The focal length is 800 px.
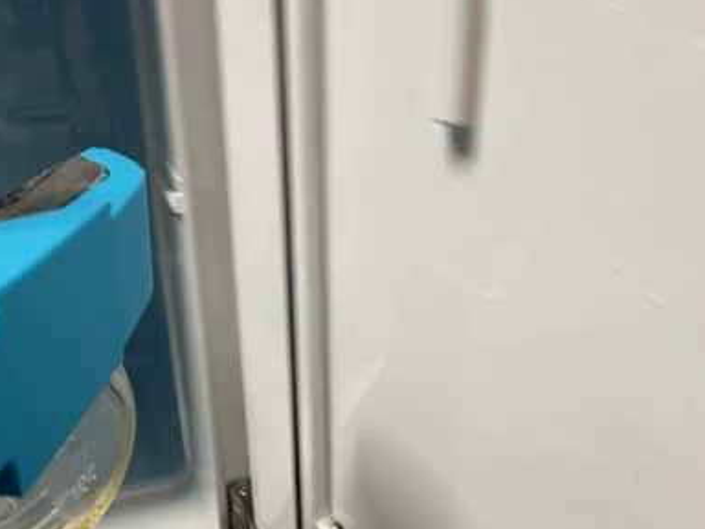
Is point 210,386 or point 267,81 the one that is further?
point 210,386

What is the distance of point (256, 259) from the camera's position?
0.254m

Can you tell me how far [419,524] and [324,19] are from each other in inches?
5.81

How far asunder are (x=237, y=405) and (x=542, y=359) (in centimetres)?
13.3

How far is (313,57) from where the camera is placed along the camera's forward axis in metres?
0.217

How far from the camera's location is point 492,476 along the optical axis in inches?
8.41

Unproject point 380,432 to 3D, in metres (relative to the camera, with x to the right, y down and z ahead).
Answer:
(0.009, 0.051, 0.242)

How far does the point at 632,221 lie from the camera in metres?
0.168

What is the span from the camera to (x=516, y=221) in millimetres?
188

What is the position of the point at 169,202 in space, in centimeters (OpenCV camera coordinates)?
(-6.4, -2.2, 28.0)

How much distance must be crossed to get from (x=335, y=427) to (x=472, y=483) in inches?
2.15

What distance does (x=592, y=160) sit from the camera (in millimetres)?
171

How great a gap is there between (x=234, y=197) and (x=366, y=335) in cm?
6.2

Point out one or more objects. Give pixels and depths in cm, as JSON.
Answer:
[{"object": "hinge", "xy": [246, 526], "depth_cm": 30.5}]

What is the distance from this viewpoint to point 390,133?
20.8 centimetres

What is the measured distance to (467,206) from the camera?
0.197m

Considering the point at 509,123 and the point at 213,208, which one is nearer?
the point at 509,123

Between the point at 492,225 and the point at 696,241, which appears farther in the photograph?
the point at 492,225
